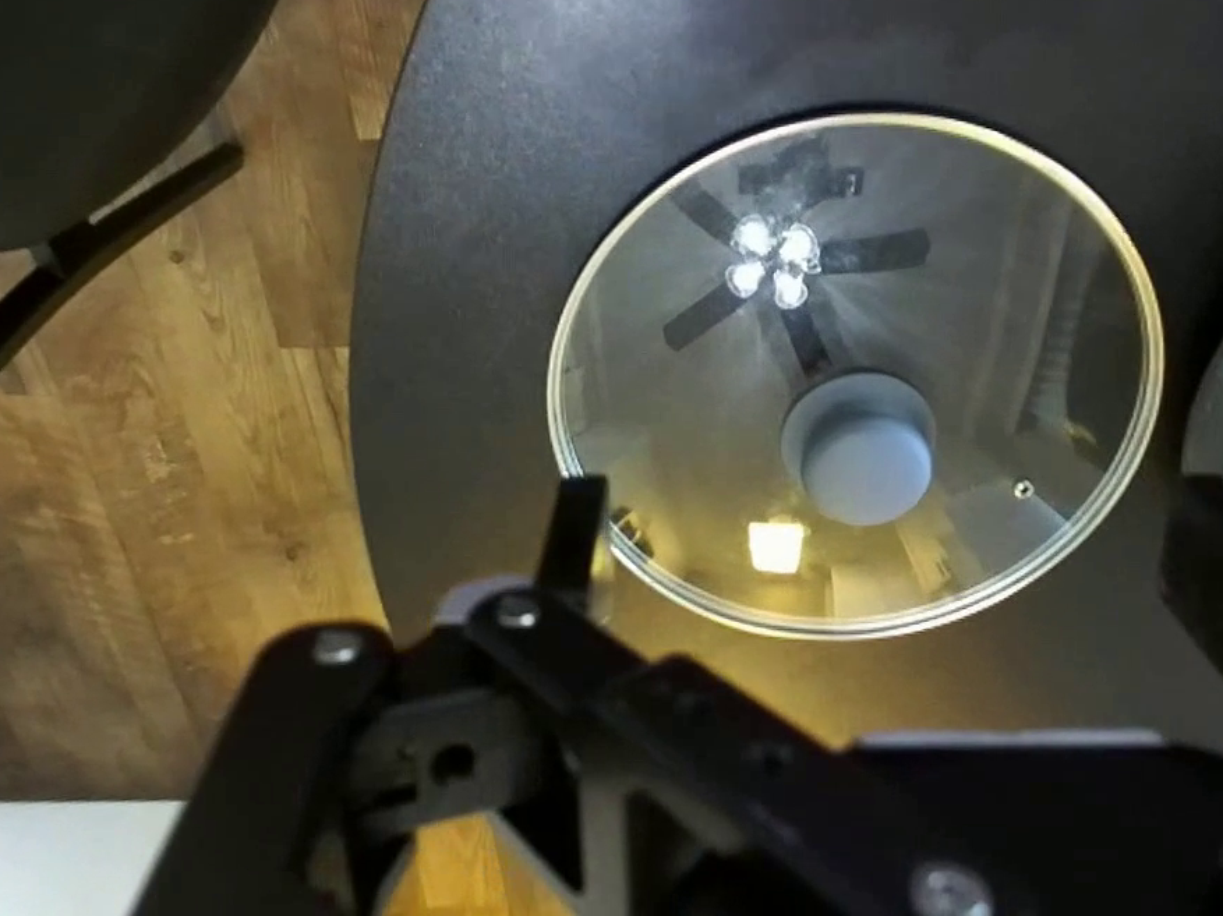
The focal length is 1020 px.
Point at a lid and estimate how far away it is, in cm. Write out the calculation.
Pixel: (858, 353)
Endpoints: (548, 375), (1160, 375)
Span in pixels = 1160 − 548 = 612 px
Physical span ≈ 26.3 cm
Distance from the camera = focal length × physical span / span in pixels = 1020 × 26.3 / 612 = 43.8 cm
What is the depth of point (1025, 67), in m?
0.377
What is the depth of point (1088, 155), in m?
0.394
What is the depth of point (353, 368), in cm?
44.6
